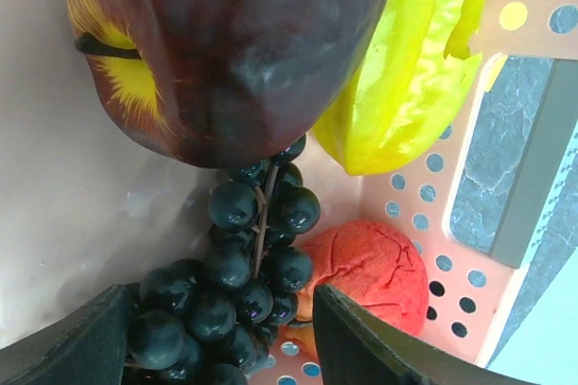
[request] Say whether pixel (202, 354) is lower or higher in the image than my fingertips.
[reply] In the image, pixel (202, 354) appears lower than the fingertips.
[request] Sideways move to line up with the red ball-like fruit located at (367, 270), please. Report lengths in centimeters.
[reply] The horizontal offset in the image from the tool tip to the red ball-like fruit located at (367, 270) is 6.1 cm to the right.
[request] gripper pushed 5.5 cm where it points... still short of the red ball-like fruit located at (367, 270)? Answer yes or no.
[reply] No
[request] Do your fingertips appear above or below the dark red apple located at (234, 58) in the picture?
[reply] The fingertips appear below the dark red apple located at (234, 58) in the picture.
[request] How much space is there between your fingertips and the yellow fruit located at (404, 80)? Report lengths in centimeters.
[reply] From the end effector fingertips to the yellow fruit located at (404, 80) it is 9.0 cm.
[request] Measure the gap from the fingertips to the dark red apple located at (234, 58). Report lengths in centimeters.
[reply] Measured from the fingertips, the dark red apple located at (234, 58) is 8.1 cm away.
